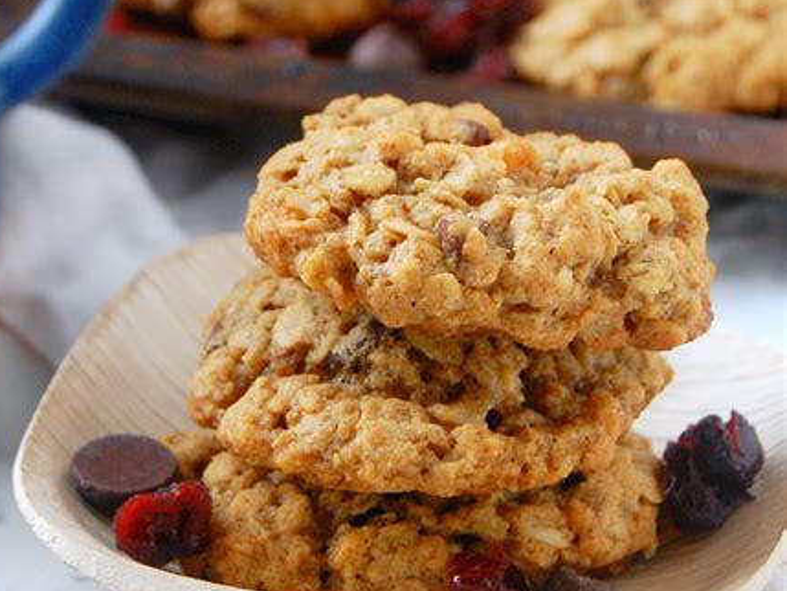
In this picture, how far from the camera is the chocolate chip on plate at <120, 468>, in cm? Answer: Close to 39.8 cm.
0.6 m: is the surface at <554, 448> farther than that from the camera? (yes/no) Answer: No.
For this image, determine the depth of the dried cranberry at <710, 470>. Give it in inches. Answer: Roughly 15.7 in from the viewpoint.
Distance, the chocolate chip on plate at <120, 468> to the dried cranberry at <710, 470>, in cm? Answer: I'd say 8.7 cm.
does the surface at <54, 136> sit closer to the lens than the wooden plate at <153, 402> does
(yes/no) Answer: No.
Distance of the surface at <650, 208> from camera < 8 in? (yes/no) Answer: No.
